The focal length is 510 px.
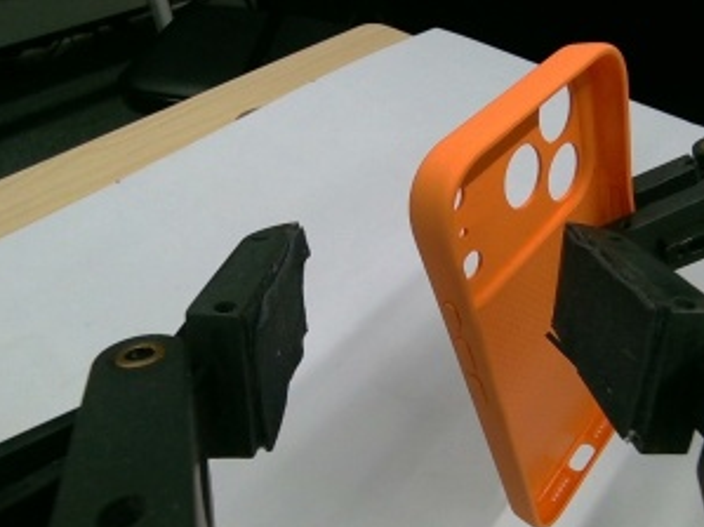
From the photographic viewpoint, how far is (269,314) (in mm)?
85

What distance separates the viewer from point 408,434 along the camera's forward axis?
25.7cm

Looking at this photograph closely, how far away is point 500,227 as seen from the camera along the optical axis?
0.13 meters

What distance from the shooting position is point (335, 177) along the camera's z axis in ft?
1.30

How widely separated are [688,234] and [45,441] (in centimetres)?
16.0

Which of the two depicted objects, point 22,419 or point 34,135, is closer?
point 22,419

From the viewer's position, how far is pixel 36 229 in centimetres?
36.8

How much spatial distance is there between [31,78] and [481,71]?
6.010ft

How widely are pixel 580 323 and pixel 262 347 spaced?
5.8cm

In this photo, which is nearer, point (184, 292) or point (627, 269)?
point (627, 269)

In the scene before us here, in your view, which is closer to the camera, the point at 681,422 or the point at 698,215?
the point at 681,422

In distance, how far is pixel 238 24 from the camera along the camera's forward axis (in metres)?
1.07

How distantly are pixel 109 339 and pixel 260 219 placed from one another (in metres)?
0.12

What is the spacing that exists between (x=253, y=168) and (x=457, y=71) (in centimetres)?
24.2

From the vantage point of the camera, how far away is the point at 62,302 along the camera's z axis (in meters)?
0.32

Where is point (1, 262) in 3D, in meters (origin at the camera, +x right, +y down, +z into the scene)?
(-0.223, -0.001, 0.347)

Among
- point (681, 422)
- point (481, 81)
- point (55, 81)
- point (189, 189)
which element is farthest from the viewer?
point (55, 81)

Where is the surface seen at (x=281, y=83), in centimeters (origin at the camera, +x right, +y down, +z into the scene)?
(-7.2, -18.7, 53.8)

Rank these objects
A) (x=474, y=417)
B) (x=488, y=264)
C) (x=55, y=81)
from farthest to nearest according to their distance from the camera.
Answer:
(x=55, y=81) → (x=474, y=417) → (x=488, y=264)

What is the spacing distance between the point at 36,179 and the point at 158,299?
0.663ft

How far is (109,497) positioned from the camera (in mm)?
53

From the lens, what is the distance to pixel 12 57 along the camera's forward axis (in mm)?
1863

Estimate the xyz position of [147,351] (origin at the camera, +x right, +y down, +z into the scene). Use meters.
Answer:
(-0.030, 0.013, 0.079)
